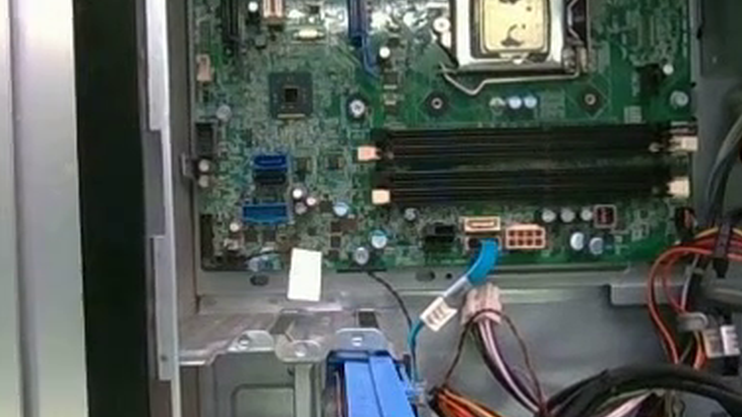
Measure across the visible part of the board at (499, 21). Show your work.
Real span ≈ 24.6 cm
Edge pixels: (192, 28), (688, 17)
Span in pixels = √((688 − 192)² + (28 − 17)²) = 496 px
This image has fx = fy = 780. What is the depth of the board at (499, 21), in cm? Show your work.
Depth = focal length × real span ÷ span in pixels = 780 × 24.6 ÷ 496 = 38.7 cm
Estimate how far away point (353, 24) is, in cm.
38.4
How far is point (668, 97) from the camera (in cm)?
38.2
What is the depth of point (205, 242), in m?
0.39
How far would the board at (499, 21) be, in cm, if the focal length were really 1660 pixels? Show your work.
Depth = focal length × real span ÷ span in pixels = 1660 × 24.6 ÷ 496 = 82.3 cm
